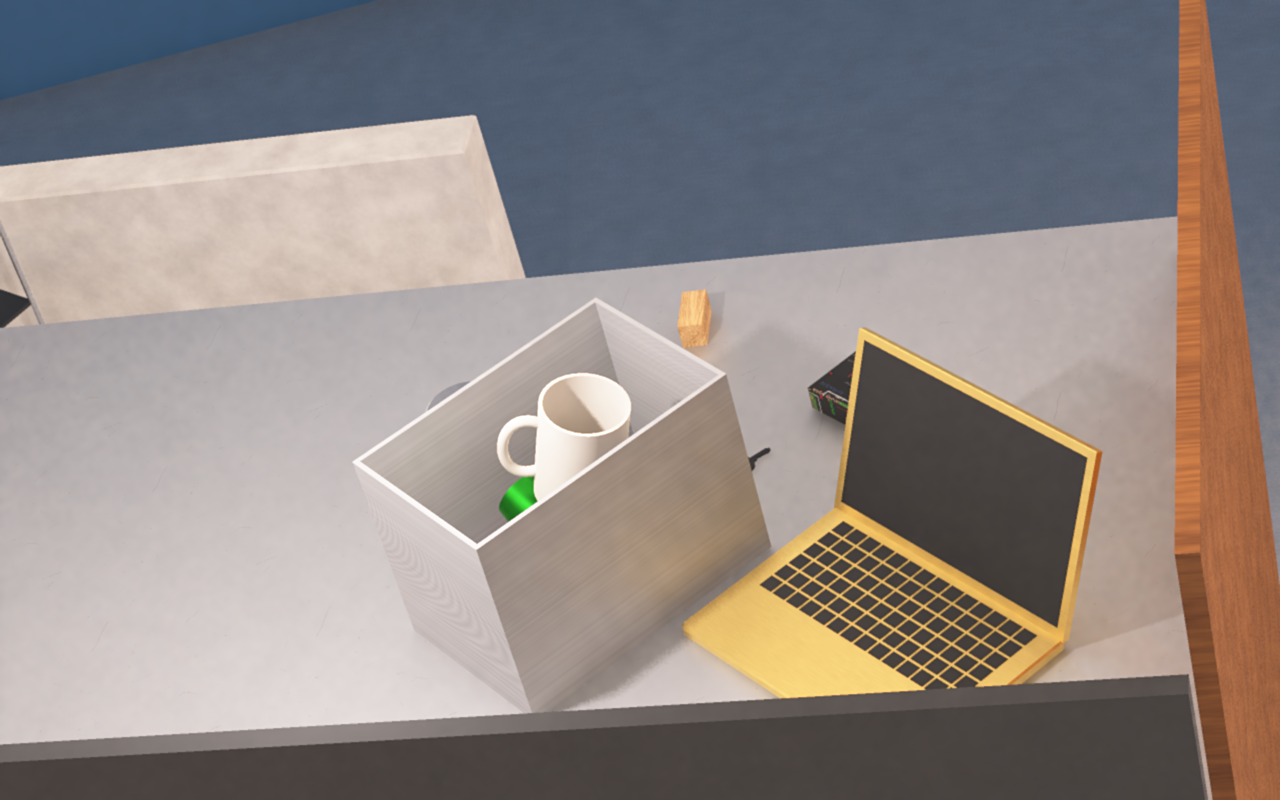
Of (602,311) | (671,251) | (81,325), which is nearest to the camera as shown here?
(602,311)

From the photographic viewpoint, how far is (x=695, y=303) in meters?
3.313

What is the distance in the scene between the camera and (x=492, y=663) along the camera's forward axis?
2.920 metres

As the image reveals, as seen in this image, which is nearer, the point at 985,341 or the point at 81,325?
the point at 985,341

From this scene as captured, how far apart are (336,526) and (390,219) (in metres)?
1.034

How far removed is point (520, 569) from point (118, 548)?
24.17 inches

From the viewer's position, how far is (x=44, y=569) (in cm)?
325.6

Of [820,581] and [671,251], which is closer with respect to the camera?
[820,581]

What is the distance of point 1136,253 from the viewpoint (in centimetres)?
326.0

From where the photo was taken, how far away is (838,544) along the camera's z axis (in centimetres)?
299.2

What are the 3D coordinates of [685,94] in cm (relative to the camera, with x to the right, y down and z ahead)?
(7.4, -49.7, 506.1)

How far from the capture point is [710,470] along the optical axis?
2.934m

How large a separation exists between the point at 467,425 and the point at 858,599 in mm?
410

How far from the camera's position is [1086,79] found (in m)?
4.842

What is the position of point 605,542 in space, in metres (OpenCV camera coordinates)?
(-0.032, 0.132, 2.882)

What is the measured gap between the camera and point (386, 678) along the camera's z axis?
300.7cm

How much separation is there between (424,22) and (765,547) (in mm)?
2576
